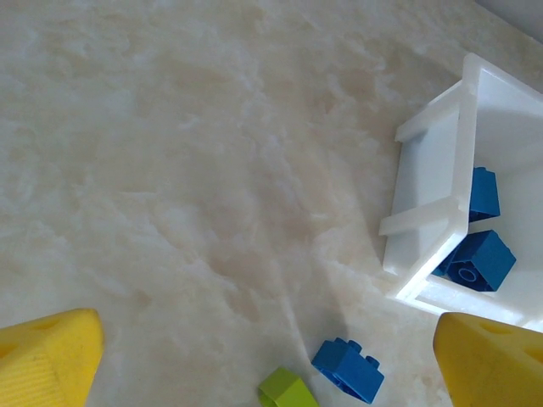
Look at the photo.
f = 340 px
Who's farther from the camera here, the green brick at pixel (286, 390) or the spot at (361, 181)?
The spot at (361, 181), by depth.
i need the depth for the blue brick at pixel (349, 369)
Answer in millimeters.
201mm or so.
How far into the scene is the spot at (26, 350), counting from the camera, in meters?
0.067m.
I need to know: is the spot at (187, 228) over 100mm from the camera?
Yes.
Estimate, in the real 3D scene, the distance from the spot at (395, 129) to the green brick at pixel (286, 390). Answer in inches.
I'd say 9.3in.
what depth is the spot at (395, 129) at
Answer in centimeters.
Maybe 30.5cm.
